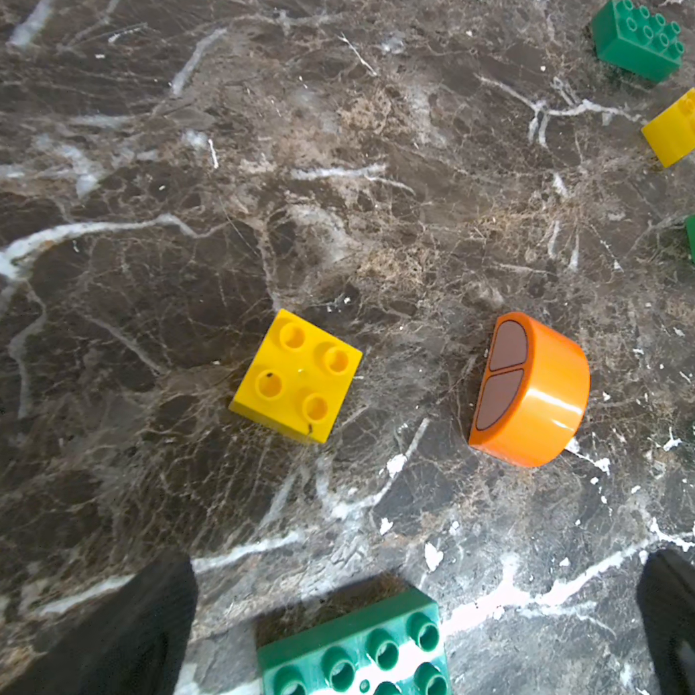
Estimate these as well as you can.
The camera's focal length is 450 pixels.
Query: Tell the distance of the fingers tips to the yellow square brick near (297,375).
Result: 71 millimeters
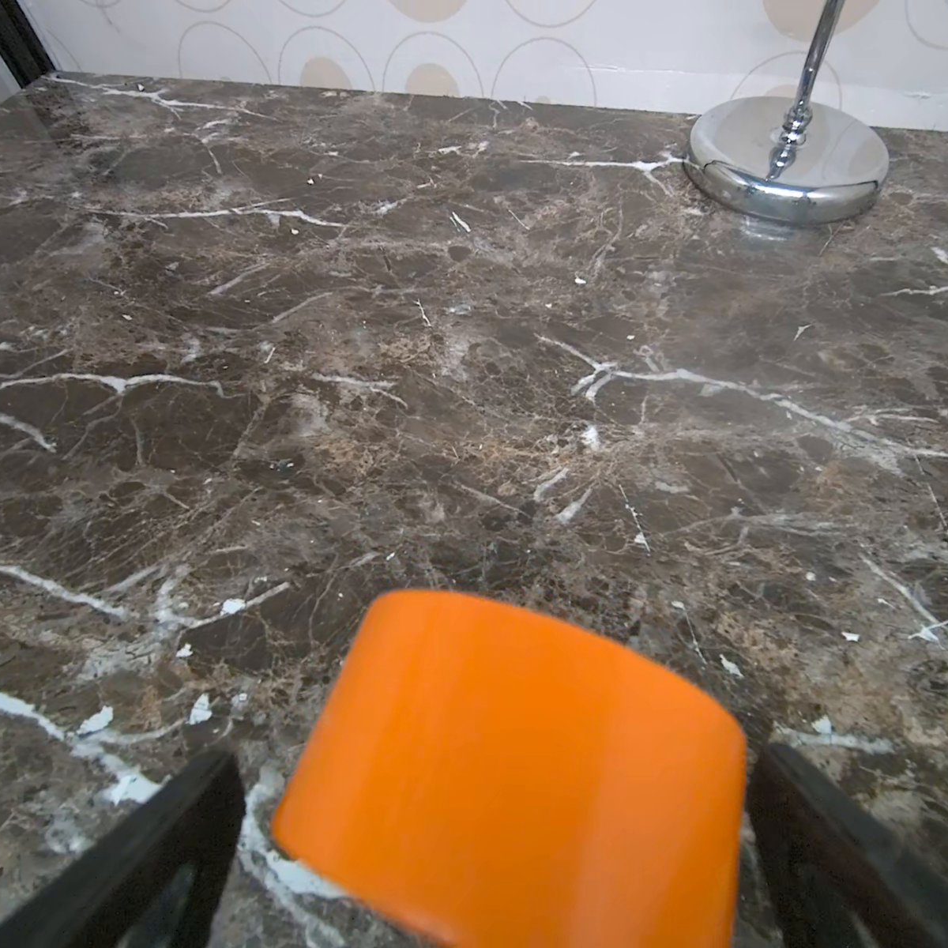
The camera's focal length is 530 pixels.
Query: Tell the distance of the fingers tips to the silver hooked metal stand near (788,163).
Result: 441 millimeters
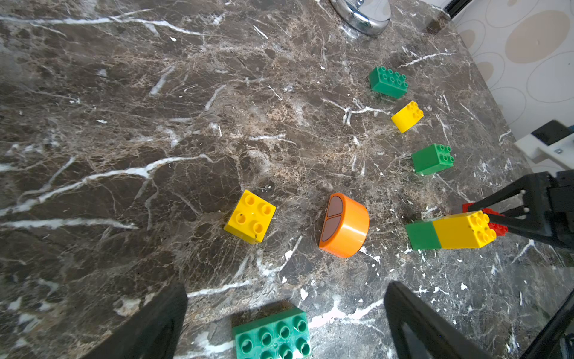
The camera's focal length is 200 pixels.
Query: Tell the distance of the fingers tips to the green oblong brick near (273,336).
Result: 100 millimeters
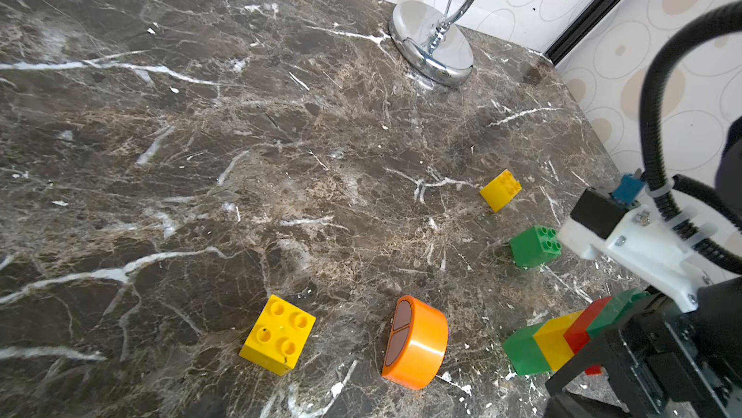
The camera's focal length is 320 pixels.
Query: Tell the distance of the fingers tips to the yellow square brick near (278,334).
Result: 113 millimeters
